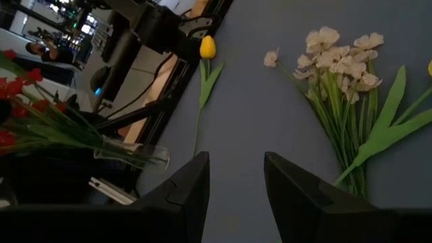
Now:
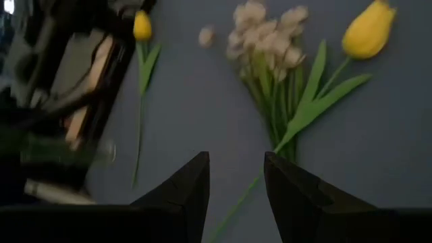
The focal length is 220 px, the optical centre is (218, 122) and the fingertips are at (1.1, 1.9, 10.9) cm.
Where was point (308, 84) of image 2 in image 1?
[383, 110]
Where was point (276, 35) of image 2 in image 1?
[350, 58]
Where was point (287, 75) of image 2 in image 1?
[359, 98]
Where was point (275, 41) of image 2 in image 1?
[350, 64]
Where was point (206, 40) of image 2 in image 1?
[271, 62]
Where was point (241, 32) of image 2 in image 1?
[312, 56]
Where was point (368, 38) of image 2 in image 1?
out of view
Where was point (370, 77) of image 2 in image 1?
out of view
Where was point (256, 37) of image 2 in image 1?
[329, 59]
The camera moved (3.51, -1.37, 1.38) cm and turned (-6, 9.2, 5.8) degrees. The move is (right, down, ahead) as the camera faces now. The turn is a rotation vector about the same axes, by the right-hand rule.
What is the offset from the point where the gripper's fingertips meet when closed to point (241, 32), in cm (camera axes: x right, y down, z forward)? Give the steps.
Match in image 1: (312, 56)
Lens distortion: small
Without the rotation = (312, 56) rotated by (6, -9.2, -5.8) degrees = (267, 27)
Parallax in x = 267 - 241 = 26 px
Pixels from centre = 267 - 218 = 49 px
Depth = (focal length · move right - pixels from centre · move ahead) / parallax = (220 · 3.51 - 49 · 1.38) / 26 = (772.2 - 67.62) / 26 = 704.58 / 26 = 27.1 cm
Right of the camera = (x - centre x) · depth / focal length = (241 - 218) · 27.1 / 220 = 2.8 cm
Down from the camera = (y - centre y) · depth / focal length = (32 - 122) · 27.1 / 220 = -11.1 cm
From the fingertips = (right, down, depth) - fingertips = (2.8, -11.1, 27.1) - (1.1, 1.9, 10.9) = (1.7, -13.0, 16.2) cm
Would closing now pinch that exact spot? no
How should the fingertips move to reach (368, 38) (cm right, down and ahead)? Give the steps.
Match in image 1: out of view, so can't triangulate
Depth by eye ≈ 19.4 cm
Right of the camera ≈ 13.4 cm
Down from the camera ≈ -7.4 cm
From the fingertips = (right, down, depth) - fingertips = (13.4, -7.4, 19.4) - (1.1, 1.9, 10.9) = (12.3, -9.3, 8.5) cm
Would closing now pinch that exact spot? no
